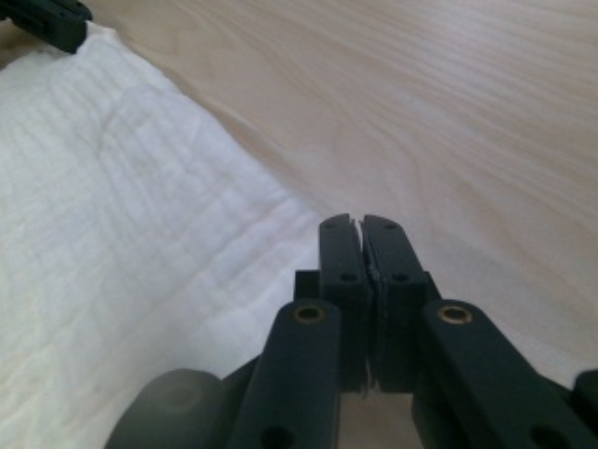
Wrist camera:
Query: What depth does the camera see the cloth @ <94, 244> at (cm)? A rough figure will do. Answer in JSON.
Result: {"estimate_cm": 17}
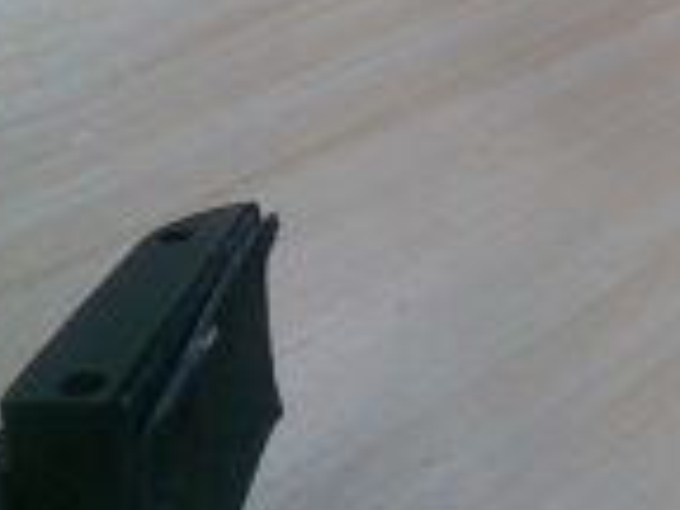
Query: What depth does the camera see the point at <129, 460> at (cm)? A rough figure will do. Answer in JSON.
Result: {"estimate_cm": 7}
